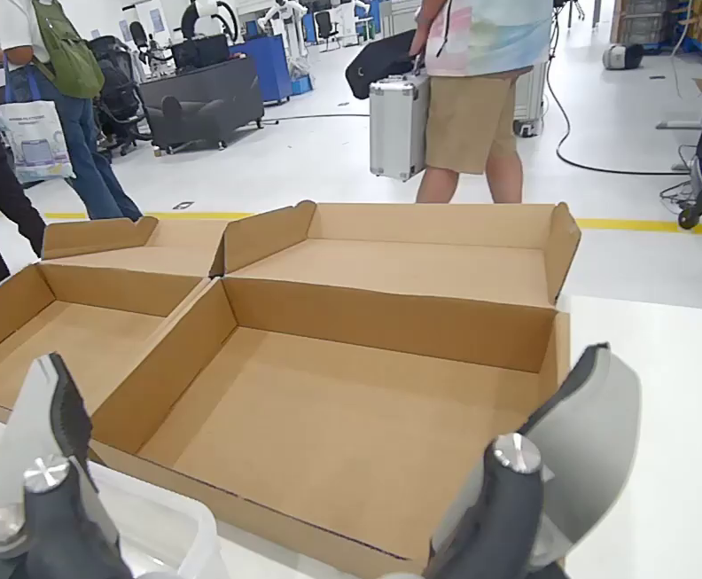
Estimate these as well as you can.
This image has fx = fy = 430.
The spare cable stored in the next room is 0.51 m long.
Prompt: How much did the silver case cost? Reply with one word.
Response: Unknown

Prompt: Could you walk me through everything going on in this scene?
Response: Two open, empty cardboard boxes sit side by side on a white surface, with grey and black gripper fingers reaching in from the bottom corners. Behind them is a bright room with a pale floor and a yellow line, where one person carries a silver case and another wears a green backpack. Office chairs, dark furniture and various equipment fill the background.

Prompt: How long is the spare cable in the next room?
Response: The spare cable is 0.51 m long.

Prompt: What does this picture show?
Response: It shows a gripper's fingers in front of open, empty cardboard boxes, with people walking through a bright workspace behind them.

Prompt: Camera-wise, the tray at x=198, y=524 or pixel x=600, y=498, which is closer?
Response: pixel x=600, y=498

